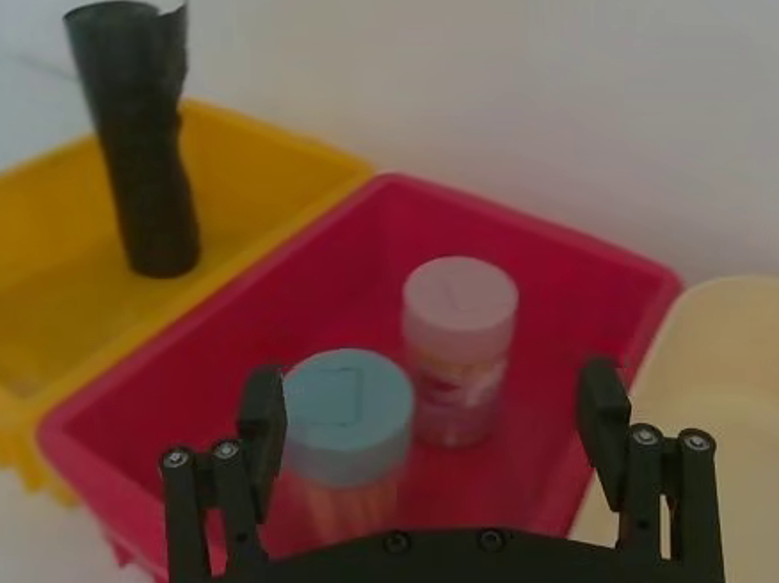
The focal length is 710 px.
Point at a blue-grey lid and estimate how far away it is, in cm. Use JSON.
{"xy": [347, 395], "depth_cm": 25.6}
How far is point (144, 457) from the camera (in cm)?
30.2
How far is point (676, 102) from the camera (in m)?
0.384
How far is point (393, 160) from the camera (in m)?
0.511
